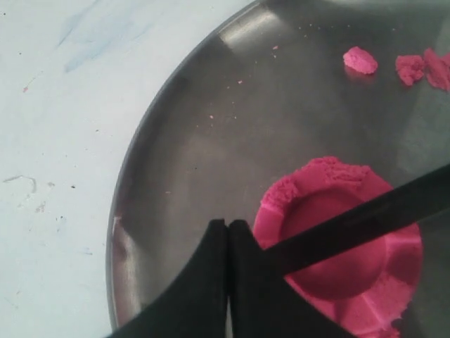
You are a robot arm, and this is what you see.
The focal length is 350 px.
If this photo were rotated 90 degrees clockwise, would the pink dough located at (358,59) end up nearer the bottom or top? Bottom.
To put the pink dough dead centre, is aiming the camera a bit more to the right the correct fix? Yes.
